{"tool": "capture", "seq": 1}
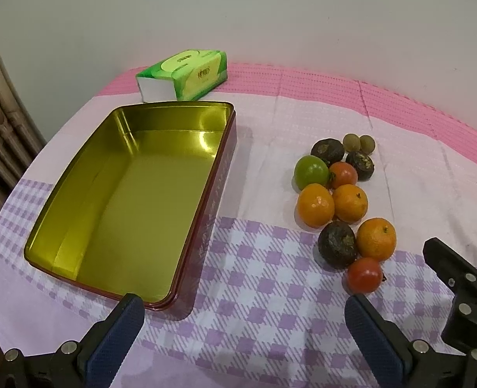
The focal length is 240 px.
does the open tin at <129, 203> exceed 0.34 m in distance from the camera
no
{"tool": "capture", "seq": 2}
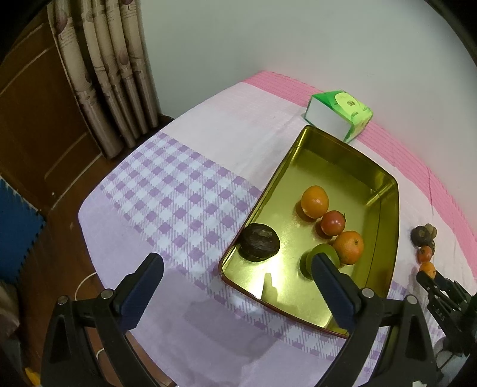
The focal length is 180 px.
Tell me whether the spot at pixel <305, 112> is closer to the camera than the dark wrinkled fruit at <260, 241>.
no
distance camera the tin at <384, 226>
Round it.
0.20 m or so.
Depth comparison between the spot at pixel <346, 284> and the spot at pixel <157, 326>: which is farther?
Farther: the spot at pixel <157, 326>
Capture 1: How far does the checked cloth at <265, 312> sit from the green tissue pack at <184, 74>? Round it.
Around 0.34 m, point to point.
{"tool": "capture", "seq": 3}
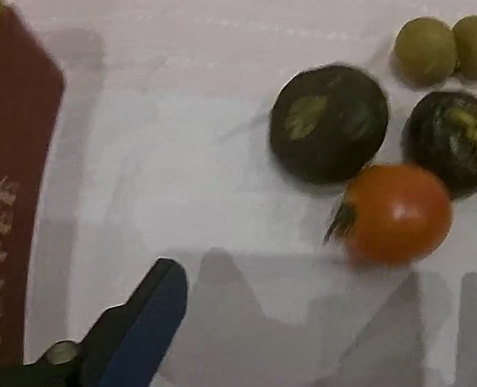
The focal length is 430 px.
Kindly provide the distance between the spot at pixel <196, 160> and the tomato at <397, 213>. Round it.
Roughly 0.07 m.
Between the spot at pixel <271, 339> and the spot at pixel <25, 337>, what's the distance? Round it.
approx 0.10 m
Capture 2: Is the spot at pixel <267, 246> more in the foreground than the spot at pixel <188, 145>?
yes
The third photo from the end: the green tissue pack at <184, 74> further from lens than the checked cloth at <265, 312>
yes
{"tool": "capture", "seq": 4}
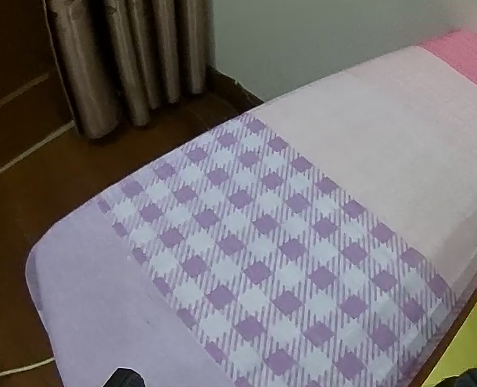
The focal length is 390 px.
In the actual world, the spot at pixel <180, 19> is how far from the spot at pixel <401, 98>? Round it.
It's about 0.81 m.
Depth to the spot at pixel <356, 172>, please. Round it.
0.27 m or so.
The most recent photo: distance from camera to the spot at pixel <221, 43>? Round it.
I'd say 1.05 m.
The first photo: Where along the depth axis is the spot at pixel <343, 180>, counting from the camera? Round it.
That's 0.24 m.
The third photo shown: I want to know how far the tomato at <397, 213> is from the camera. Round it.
Estimated at 0.11 m.
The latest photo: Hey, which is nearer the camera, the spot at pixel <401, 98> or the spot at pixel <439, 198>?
The spot at pixel <439, 198> is in front.
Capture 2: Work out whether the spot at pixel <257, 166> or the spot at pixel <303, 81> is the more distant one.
Probably the spot at pixel <303, 81>.
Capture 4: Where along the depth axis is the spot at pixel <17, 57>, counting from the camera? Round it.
The spot at pixel <17, 57> sits about 0.89 m away.
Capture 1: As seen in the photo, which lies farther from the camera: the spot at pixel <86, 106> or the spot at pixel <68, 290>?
the spot at pixel <86, 106>
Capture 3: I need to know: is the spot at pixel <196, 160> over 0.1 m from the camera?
yes
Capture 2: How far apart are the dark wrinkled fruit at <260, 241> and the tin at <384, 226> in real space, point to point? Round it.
The distance is about 0.19 m.
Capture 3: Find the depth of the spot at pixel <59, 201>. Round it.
It's about 0.16 m away.
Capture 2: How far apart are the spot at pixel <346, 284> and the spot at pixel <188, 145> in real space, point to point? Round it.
The distance is about 0.27 m.
